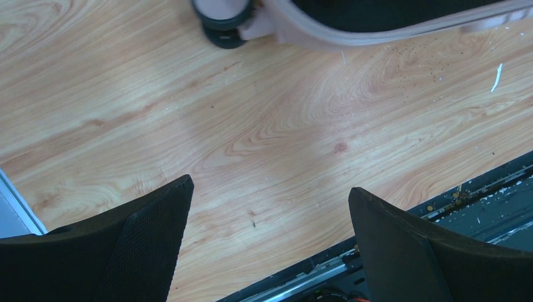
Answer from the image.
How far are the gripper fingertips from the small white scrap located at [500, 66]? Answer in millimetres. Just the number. 349
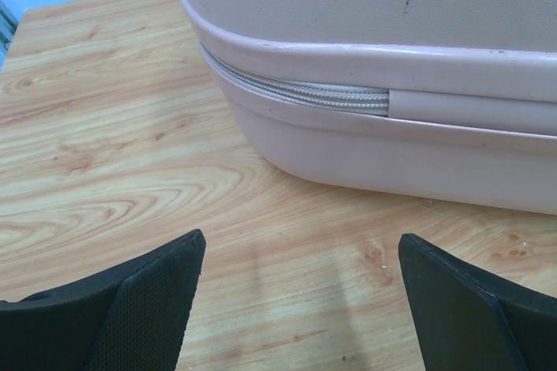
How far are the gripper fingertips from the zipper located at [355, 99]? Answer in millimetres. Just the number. 62
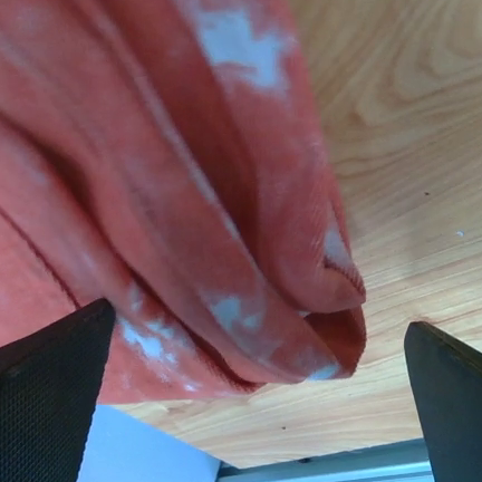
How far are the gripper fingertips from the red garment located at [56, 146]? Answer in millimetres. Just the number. 76
